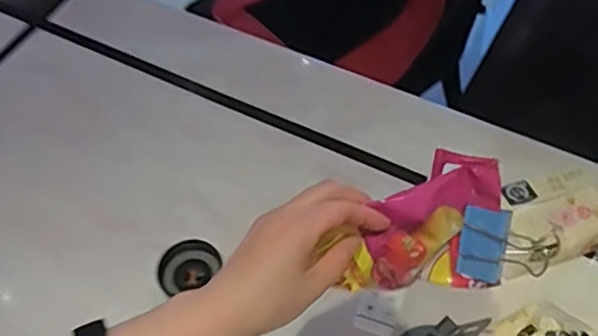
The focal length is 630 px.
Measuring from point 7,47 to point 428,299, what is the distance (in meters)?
0.797

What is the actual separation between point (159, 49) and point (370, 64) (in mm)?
569

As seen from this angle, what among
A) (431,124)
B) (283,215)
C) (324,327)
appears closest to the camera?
(283,215)

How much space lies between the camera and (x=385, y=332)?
2.306 feet

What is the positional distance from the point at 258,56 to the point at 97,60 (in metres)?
0.266

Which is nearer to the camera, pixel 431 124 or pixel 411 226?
pixel 411 226

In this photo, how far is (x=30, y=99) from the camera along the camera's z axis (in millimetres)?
980

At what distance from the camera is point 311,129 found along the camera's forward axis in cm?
93.7

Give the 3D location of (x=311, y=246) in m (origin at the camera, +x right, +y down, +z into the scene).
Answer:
(0.008, 0.053, 0.407)

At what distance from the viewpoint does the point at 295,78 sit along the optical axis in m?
0.949

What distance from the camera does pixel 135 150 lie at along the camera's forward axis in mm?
917

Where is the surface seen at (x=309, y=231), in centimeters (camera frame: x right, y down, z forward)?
(0.7, 4.3, 40.7)

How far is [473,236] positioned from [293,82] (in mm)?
537

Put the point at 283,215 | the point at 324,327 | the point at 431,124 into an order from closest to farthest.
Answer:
the point at 283,215 < the point at 324,327 < the point at 431,124

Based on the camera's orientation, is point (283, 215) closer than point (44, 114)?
Yes

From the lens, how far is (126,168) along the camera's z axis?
2.964 feet

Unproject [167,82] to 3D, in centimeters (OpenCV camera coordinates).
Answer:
(-20.0, -12.7, 97.3)

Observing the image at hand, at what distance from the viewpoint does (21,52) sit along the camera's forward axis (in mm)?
1056

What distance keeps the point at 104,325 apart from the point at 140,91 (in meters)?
0.623

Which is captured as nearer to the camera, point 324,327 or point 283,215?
point 283,215

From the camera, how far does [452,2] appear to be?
4.642ft

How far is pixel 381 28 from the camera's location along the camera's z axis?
1.479m

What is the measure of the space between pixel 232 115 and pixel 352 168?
0.190 metres
